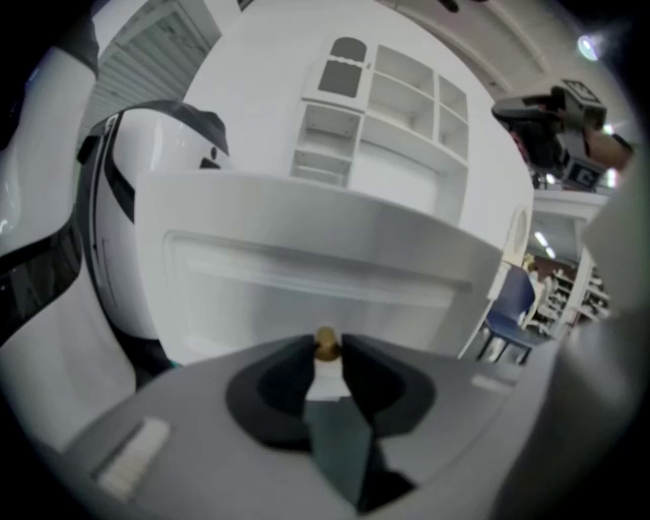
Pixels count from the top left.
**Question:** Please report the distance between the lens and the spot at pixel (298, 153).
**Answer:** 593 mm

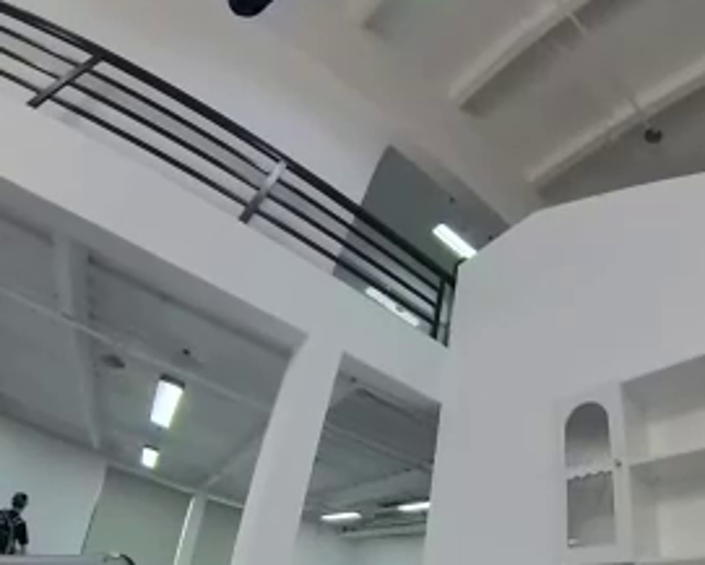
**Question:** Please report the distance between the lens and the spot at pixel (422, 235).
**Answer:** 4901 mm

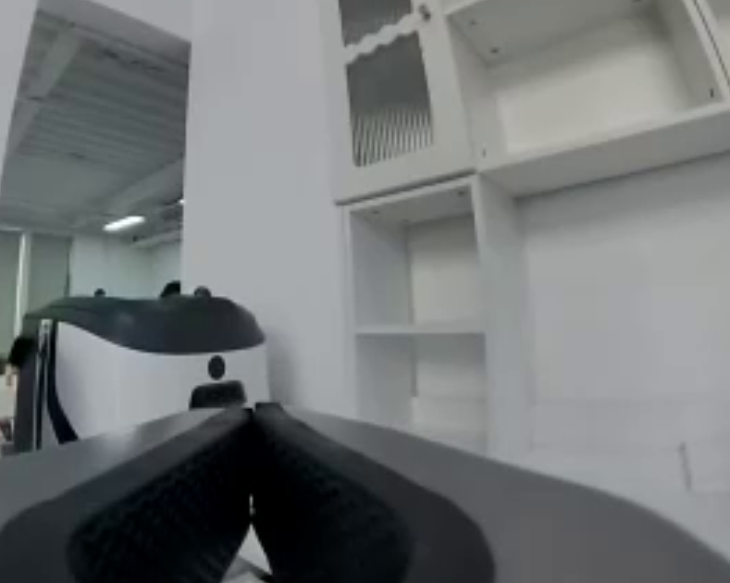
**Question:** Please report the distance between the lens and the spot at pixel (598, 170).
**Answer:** 712 mm

